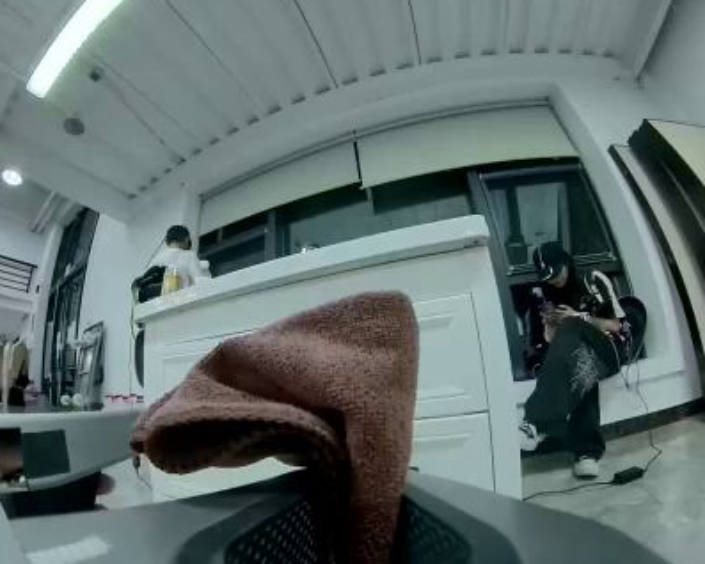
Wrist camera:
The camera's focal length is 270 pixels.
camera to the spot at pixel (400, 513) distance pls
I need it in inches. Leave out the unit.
2.5
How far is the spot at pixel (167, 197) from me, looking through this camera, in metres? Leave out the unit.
2.851
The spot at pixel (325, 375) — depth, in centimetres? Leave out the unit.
7.6
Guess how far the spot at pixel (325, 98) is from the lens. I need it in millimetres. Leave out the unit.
2309
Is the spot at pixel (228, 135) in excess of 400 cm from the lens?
No
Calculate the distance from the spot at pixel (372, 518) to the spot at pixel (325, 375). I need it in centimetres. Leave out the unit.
4.8
